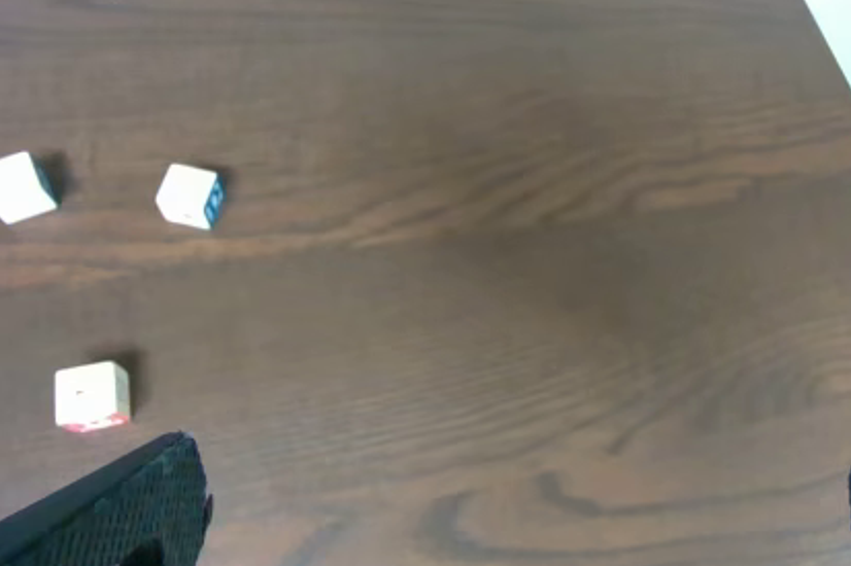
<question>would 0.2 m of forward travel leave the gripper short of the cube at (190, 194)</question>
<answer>yes</answer>
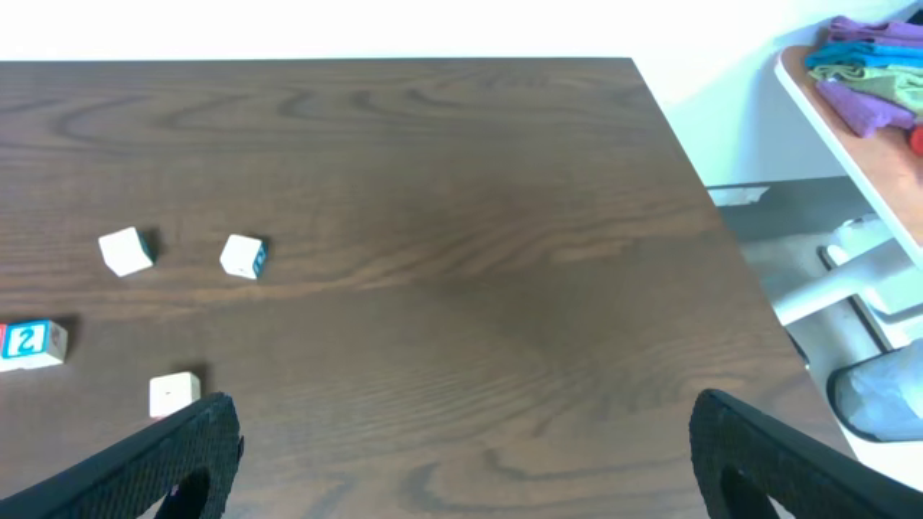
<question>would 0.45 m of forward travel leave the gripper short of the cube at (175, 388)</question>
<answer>no</answer>
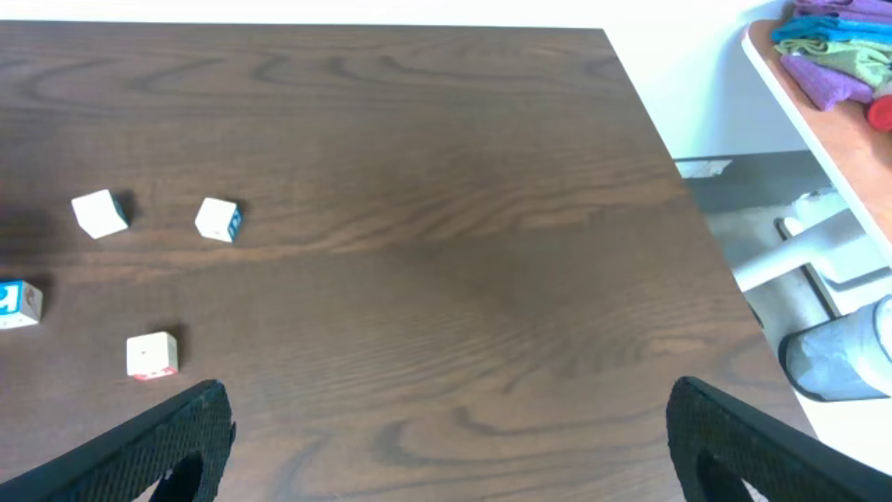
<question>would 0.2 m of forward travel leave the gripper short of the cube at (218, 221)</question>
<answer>yes</answer>
